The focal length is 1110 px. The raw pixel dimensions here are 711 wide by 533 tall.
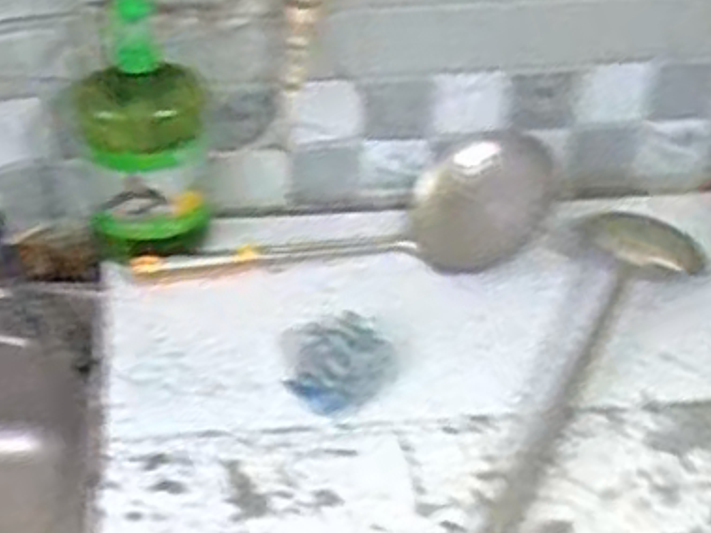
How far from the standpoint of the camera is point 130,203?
1.064 meters

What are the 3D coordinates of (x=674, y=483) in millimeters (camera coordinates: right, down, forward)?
(272, 185, 933)

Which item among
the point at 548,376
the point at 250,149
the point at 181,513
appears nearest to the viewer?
the point at 181,513

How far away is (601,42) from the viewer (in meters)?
1.143

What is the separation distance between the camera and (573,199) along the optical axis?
1193 millimetres

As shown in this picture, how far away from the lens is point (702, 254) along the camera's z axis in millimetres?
1130

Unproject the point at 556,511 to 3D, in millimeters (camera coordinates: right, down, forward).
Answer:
(167, 204, 912)

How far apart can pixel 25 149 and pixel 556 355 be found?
548 millimetres

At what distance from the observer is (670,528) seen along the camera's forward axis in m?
0.892

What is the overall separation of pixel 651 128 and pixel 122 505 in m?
0.689

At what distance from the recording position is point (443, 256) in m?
1.148

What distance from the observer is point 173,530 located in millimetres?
877

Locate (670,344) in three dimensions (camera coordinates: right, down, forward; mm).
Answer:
(305, 75, 1065)

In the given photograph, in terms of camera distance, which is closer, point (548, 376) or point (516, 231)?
point (548, 376)

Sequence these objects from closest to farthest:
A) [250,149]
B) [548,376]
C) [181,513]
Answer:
[181,513] → [548,376] → [250,149]

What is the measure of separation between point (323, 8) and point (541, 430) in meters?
0.443

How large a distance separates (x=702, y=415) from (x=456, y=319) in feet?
0.802

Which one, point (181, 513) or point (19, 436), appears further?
point (19, 436)

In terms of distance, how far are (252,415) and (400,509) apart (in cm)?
16.0

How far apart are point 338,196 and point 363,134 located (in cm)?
7.2

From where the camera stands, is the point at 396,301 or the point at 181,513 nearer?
the point at 181,513

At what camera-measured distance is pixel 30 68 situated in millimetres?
1032

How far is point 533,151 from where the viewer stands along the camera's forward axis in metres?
1.133
